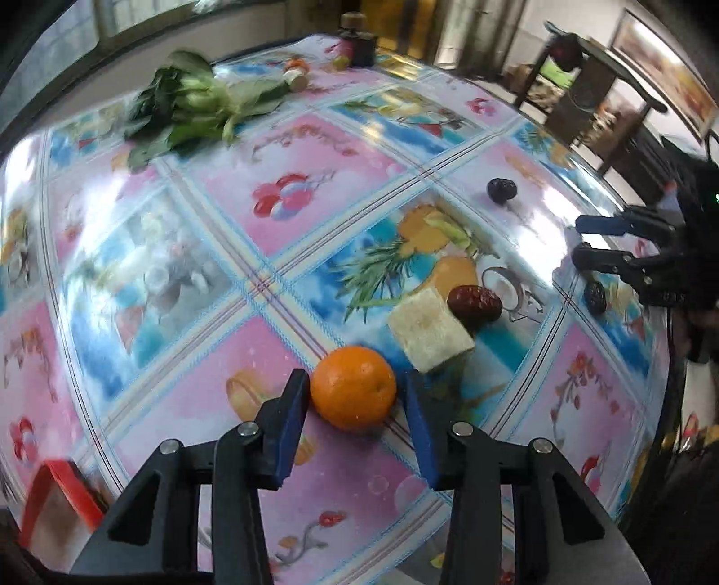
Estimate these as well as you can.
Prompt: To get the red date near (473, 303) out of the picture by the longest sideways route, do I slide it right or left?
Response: Left.

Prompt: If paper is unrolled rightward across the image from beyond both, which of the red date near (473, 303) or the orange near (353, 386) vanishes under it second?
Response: The red date.

